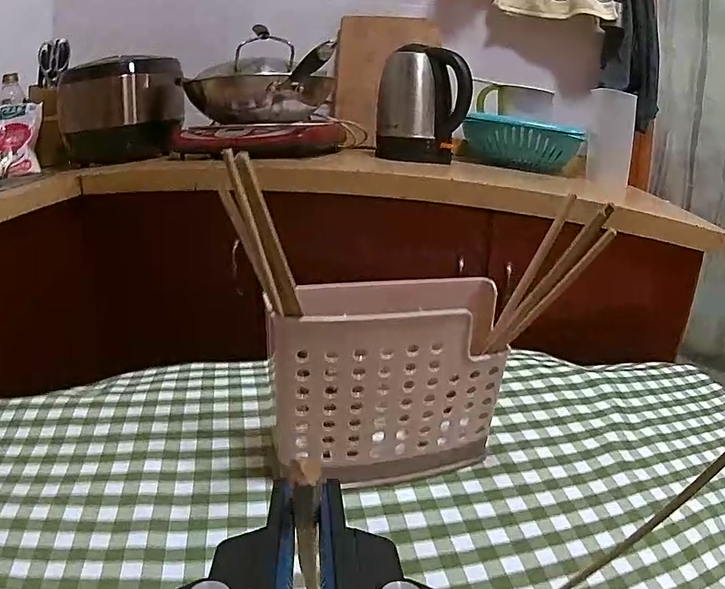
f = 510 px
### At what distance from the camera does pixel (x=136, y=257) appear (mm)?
867 mm.

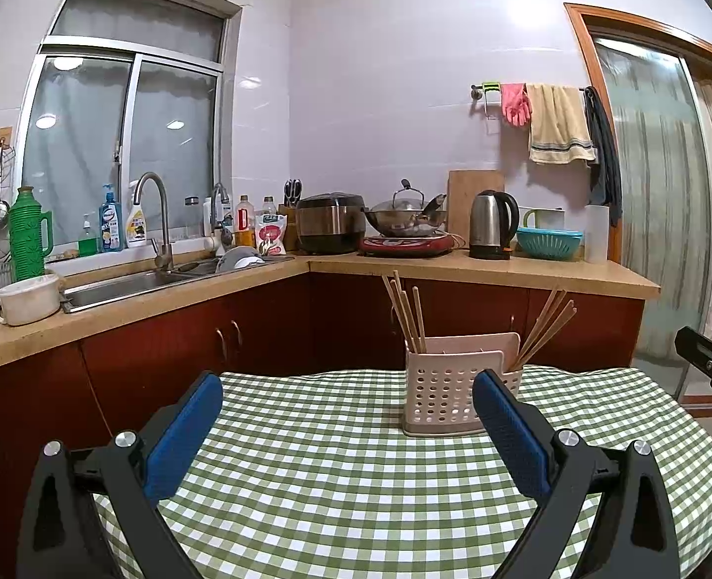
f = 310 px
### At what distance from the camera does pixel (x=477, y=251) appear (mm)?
975 mm.

